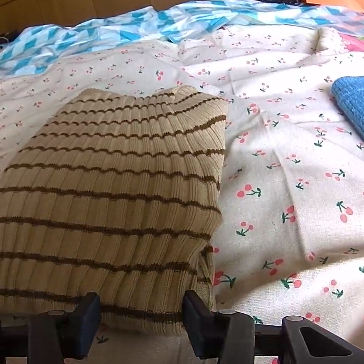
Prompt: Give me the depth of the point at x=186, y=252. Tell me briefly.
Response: That's 16.8 cm.

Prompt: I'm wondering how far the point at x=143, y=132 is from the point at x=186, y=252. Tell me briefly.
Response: About 14.2 cm apart.

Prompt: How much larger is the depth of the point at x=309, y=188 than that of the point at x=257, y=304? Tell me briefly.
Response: About 6.3 cm further away.

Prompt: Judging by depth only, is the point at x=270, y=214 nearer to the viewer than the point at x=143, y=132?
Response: Yep

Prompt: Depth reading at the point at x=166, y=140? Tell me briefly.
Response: It's about 26.2 cm away.

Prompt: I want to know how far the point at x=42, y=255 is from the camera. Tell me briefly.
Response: Close to 18.3 cm.

